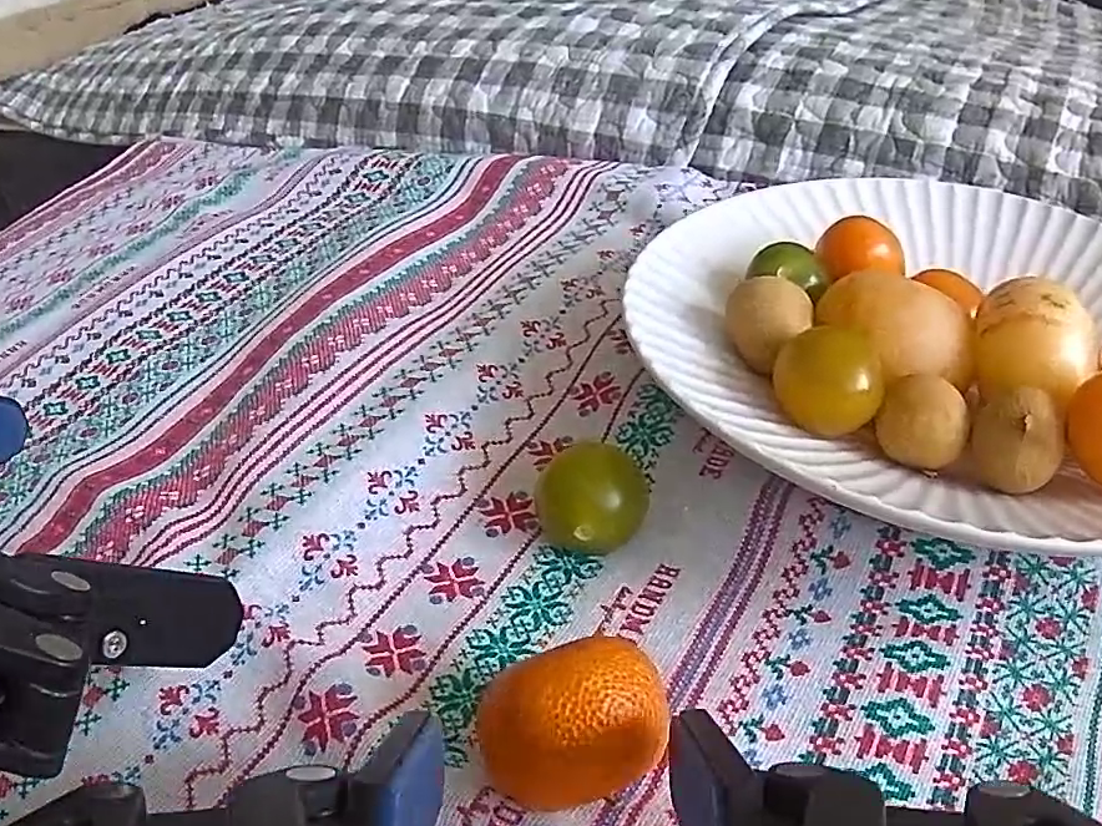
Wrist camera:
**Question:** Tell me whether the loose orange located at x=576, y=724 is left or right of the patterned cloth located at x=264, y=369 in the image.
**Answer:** right

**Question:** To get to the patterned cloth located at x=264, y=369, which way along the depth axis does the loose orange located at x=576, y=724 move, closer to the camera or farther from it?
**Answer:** farther

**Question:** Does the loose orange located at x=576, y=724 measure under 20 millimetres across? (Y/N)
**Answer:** N

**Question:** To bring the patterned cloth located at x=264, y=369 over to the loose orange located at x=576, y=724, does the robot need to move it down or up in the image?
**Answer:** down

